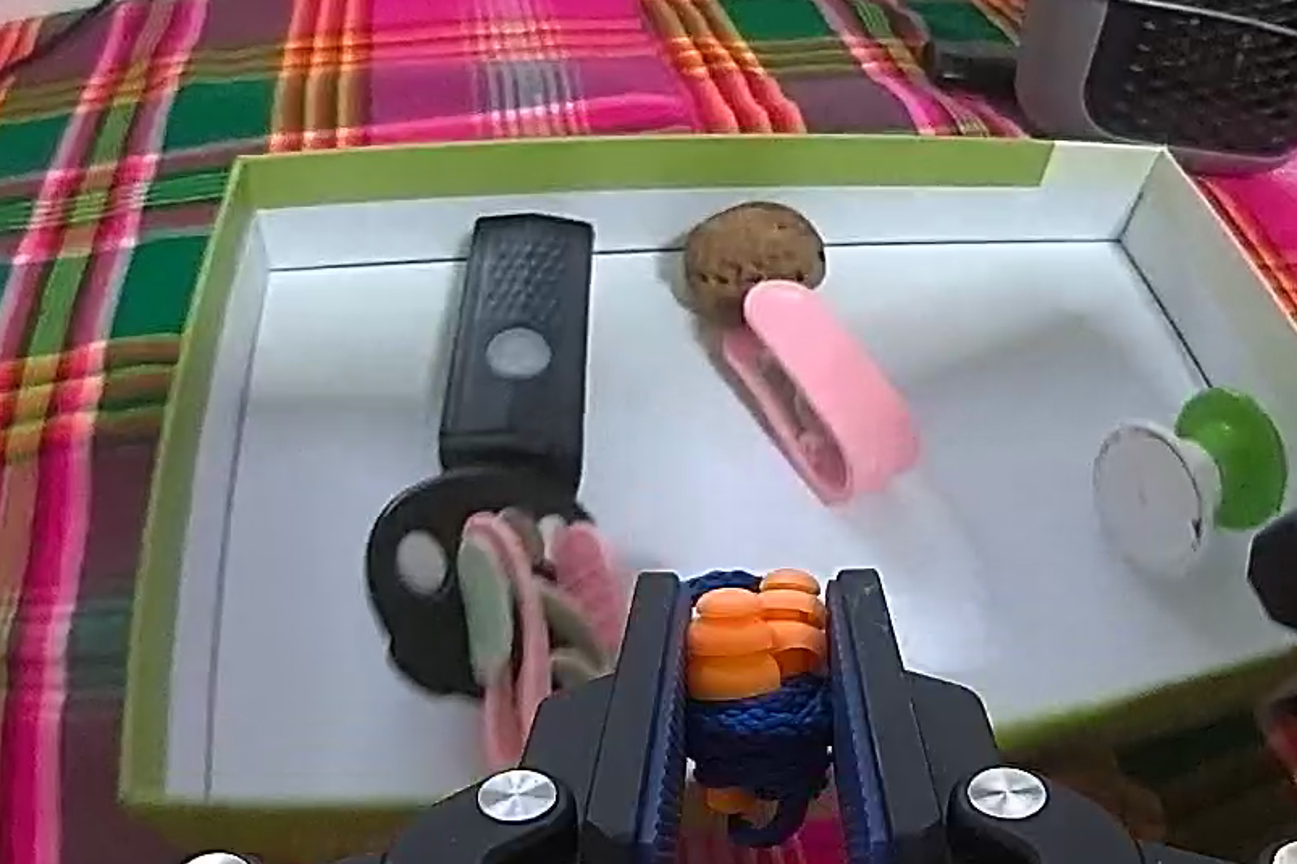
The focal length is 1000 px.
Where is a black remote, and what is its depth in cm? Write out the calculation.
Position in the image: (525, 296)
Opposite edges: (453, 339), (584, 357)
Span in pixels = sqrt((584 - 453)**2 + (357 - 339)**2) = 132 px
True span ~ 2.6 cm
Depth = focal length * true span / span in pixels = 1000 * 2.6 / 132 = 19.7 cm
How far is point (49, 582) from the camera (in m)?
0.159
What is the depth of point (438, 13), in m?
0.321
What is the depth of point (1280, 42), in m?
0.272
